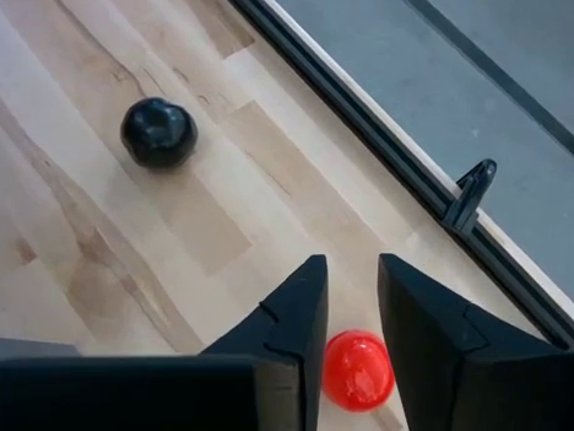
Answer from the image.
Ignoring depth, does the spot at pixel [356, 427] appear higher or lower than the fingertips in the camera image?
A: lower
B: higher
A
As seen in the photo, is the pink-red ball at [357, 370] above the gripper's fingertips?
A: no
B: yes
A
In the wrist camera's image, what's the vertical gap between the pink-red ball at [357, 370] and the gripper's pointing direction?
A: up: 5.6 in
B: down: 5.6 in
B
